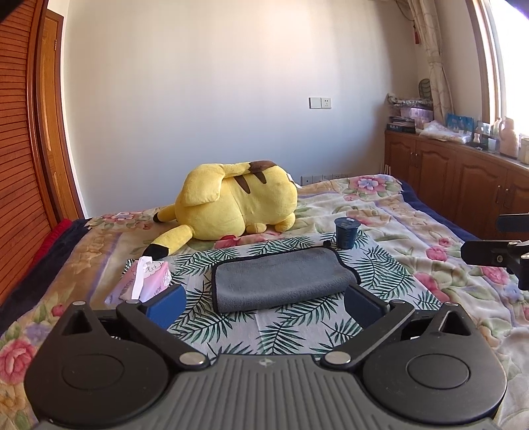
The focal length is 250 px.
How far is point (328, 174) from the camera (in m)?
1.857
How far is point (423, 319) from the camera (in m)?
0.080
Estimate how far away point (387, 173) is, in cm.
180.4
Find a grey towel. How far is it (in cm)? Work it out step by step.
Pixel: (281, 281)
Edges: (211, 289), (349, 269)
Size in the image = √((349 - 211)² + (289 - 269)²) = 139 px
Physical size ≈ 28.8 cm
Depth = focal length · physical size / size in the image = 250 · 28.8 / 139 = 51.8 cm
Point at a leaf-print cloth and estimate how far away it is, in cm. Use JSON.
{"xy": [291, 331], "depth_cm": 39.3}
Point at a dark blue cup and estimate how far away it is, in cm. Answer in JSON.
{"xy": [345, 233], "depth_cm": 60.0}
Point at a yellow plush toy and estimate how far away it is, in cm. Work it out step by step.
Pixel: (238, 205)
Edges: (209, 163), (224, 238)
Size in the image = √((224 - 209)² + (238 - 163)²) = 76 px
Physical size ≈ 23.3 cm
Depth = focal length · physical size / size in the image = 250 · 23.3 / 76 = 76.6 cm
